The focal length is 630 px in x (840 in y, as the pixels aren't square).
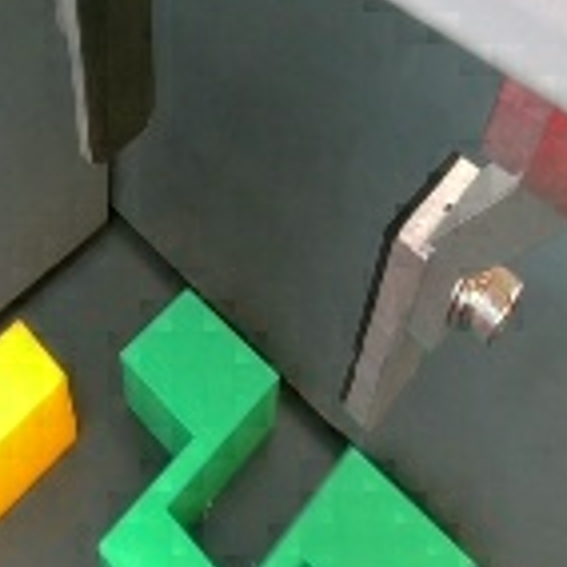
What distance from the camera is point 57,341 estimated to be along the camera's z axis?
0.323 m

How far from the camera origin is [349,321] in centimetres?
30.3

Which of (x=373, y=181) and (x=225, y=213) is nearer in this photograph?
(x=373, y=181)

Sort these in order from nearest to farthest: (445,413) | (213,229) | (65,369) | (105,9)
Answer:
(105,9) → (445,413) → (65,369) → (213,229)

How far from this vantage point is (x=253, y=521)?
278 mm

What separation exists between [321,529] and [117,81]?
15.1 centimetres

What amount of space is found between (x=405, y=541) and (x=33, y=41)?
0.883 feet

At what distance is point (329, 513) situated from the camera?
0.251 meters

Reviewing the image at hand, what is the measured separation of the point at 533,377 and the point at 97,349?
0.207 meters

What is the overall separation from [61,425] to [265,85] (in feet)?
0.512

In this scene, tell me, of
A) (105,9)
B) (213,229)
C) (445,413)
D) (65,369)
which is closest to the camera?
(105,9)

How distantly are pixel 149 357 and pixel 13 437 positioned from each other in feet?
0.218

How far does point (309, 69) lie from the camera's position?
0.300 metres

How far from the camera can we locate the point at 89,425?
29.7cm

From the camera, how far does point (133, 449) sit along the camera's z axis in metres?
0.292

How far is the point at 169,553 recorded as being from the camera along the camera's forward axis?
0.767ft

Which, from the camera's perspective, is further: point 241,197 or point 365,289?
point 241,197

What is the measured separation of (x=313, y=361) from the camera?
0.308 meters

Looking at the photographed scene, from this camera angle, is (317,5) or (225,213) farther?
(225,213)

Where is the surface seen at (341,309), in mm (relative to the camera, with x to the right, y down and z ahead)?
(27, 10, 305)

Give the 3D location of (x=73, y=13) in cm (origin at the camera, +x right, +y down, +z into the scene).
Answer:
(-5.0, -4.9, 15.0)

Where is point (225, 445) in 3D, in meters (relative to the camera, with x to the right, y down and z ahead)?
(-0.025, 0.053, 0.269)

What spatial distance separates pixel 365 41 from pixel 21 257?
19.3 cm
